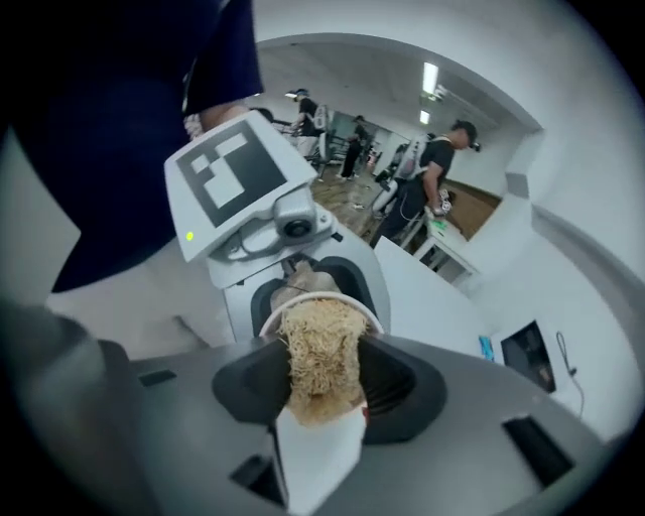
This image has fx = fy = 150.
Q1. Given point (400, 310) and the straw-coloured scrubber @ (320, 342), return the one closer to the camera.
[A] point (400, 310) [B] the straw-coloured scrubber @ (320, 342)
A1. [B] the straw-coloured scrubber @ (320, 342)

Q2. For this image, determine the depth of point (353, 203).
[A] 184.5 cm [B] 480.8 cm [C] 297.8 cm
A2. [C] 297.8 cm

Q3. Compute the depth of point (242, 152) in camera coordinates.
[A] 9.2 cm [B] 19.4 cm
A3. [A] 9.2 cm

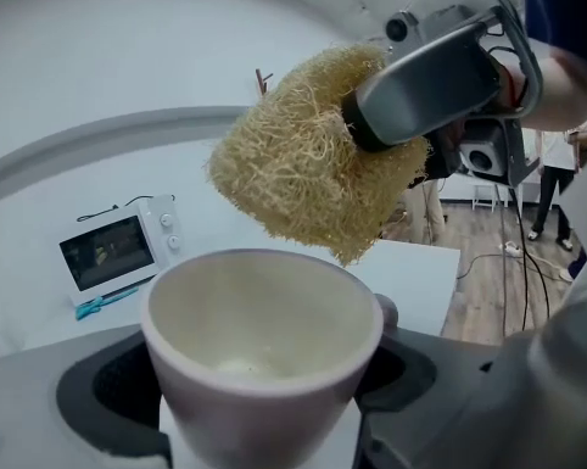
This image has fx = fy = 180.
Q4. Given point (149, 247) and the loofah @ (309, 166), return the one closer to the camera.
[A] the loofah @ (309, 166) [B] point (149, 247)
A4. [A] the loofah @ (309, 166)

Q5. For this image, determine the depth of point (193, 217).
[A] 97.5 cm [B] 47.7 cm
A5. [A] 97.5 cm

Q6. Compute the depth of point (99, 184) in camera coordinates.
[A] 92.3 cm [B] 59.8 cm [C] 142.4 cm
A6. [B] 59.8 cm

